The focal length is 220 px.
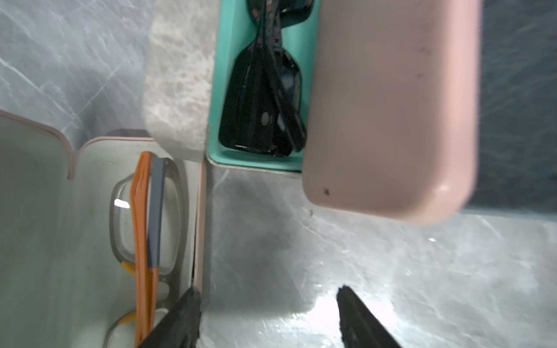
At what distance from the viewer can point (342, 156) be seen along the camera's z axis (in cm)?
8.9

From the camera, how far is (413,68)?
66 millimetres

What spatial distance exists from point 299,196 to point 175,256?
0.271 feet

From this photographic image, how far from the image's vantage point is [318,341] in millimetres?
130

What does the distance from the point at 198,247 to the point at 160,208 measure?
31 mm

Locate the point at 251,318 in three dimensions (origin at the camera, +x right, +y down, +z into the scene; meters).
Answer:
(-0.017, 0.081, 0.129)

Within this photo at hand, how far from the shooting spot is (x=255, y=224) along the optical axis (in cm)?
13.3

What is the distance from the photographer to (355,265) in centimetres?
13.5

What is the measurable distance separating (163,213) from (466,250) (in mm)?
190

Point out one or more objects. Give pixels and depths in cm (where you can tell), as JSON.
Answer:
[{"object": "orange temple", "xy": [141, 221], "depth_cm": 11.1}, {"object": "open pink glasses case", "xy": [40, 248]}]

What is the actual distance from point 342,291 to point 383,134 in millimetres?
62

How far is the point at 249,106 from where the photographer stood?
12.2cm

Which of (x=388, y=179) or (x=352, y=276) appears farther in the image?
(x=352, y=276)

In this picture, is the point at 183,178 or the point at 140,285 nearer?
the point at 140,285

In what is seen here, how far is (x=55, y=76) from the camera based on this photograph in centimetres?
13.2

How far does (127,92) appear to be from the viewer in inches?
5.30

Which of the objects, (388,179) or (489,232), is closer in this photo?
(388,179)

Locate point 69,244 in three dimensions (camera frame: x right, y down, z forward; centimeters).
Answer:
(-12.1, 3.8, 12.2)
